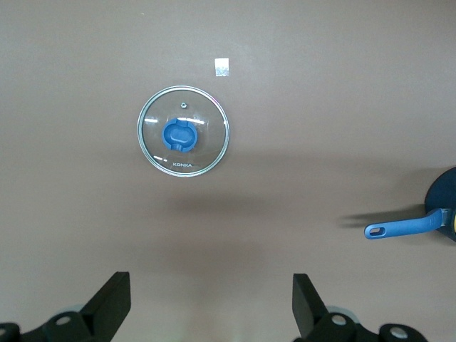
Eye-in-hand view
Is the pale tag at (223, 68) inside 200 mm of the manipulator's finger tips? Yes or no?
No
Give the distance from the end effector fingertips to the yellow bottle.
There isn't a yellow bottle in this view.
